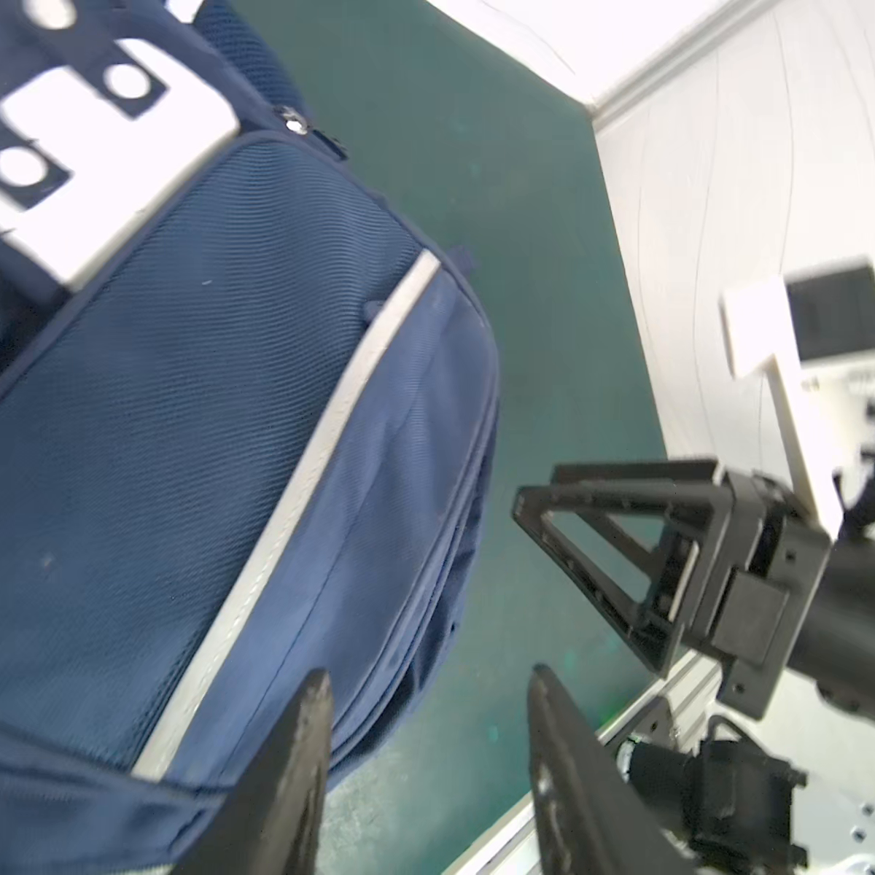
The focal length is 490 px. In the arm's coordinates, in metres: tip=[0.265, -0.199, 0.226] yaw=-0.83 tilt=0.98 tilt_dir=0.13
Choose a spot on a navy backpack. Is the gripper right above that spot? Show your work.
Navy backpack: pixel (117, 372)
Spot straight below the gripper: (224, 643)
Error right in the image ~ -0.048 m
Error up in the image ~ 0.087 m
Image right, in the arm's axes = (cos(yaw), sin(yaw)) = (cos(-0.83), sin(-0.83)) = (0.675, -0.738)
Image up, in the arm's axes = (-sin(yaw), cos(yaw)) = (0.738, 0.675)
Move = error right * image right + error up * image up = -0.048 * (0.675, -0.738) + 0.087 * (0.738, 0.675) = (0.032, 0.094) m
Goal = tip + move = (0.265, -0.199) + (0.032, 0.094) = (0.297, -0.105) m
Distance to move = sqrt(0.032**2 + 0.094**2) = 0.099 m
Lined up (within 0.02 m)? 0.099 >= 0.02, so no
